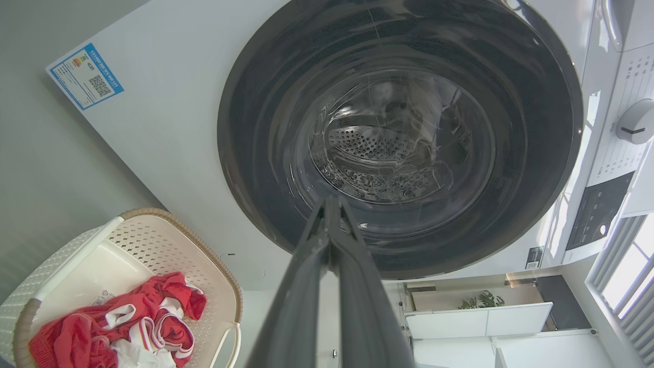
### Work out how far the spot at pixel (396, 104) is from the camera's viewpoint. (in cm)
37.0 cm.

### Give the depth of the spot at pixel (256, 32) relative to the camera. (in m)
0.290 m from the camera.

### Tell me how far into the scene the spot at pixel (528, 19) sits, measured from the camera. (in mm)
I'd estimate 246 mm.

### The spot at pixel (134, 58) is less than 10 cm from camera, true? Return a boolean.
false

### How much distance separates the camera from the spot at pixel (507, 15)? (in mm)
Estimated at 246 mm.

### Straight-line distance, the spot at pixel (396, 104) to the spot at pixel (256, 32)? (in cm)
They're about 21.0 cm apart.

